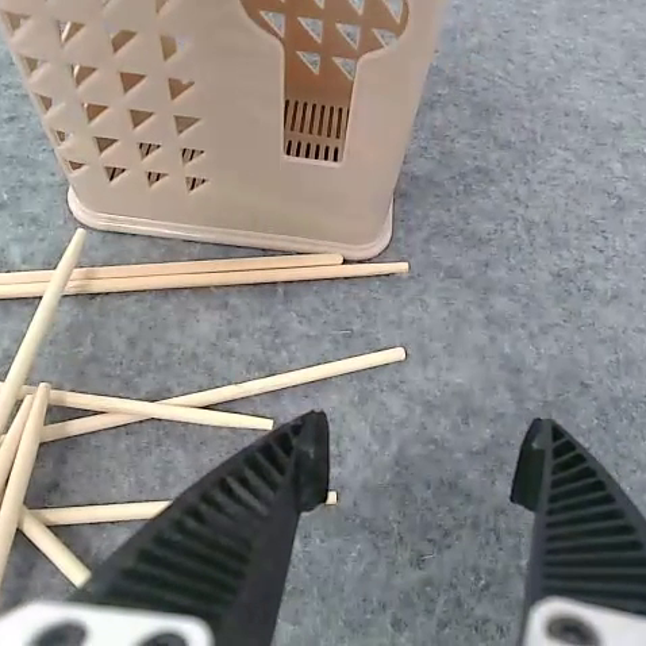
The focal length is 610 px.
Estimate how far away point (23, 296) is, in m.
0.242
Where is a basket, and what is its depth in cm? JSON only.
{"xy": [220, 119], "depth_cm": 21.4}
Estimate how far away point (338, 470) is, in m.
0.228
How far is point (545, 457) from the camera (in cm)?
11.2
